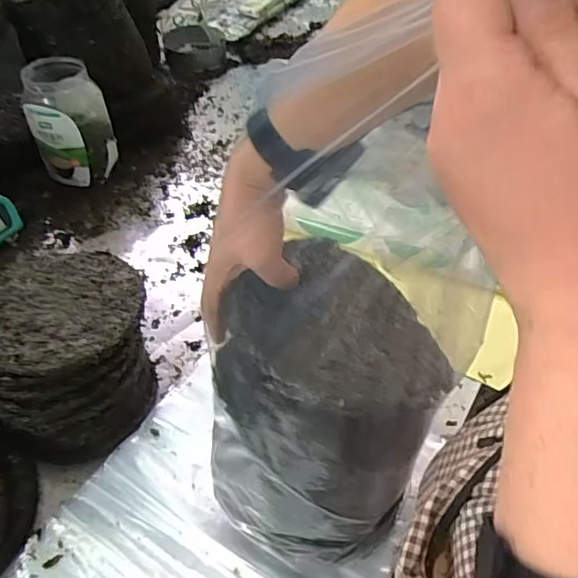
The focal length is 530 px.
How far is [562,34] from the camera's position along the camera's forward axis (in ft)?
0.534

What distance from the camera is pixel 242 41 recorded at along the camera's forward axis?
1.488m

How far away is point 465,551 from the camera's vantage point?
34.5 centimetres

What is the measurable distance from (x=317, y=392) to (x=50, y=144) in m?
0.825

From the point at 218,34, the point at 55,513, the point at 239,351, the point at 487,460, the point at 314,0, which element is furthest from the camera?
the point at 314,0

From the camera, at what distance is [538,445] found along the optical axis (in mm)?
161

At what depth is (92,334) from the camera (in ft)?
1.958

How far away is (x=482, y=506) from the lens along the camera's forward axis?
0.341 m

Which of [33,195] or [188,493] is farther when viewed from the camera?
[33,195]

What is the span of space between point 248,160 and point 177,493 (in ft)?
1.403

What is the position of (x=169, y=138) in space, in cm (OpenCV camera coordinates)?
(-26.2, -32.9, 115.2)

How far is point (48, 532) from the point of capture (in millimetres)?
600

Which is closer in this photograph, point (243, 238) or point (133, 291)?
point (243, 238)

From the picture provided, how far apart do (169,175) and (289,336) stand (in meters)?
0.746

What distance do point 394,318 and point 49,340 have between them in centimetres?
37.7

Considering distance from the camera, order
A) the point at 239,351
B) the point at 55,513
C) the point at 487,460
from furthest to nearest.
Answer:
the point at 55,513 → the point at 239,351 → the point at 487,460

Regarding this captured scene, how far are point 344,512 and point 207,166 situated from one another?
81.4 cm

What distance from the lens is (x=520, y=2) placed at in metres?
0.166

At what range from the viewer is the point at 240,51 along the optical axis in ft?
4.748

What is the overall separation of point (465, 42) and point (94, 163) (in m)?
0.958

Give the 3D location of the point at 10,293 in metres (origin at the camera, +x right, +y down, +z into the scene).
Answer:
(-0.338, 0.006, 0.640)

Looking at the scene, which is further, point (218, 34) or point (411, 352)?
point (218, 34)

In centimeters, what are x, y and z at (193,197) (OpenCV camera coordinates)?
(-18.6, -17.7, 102.3)
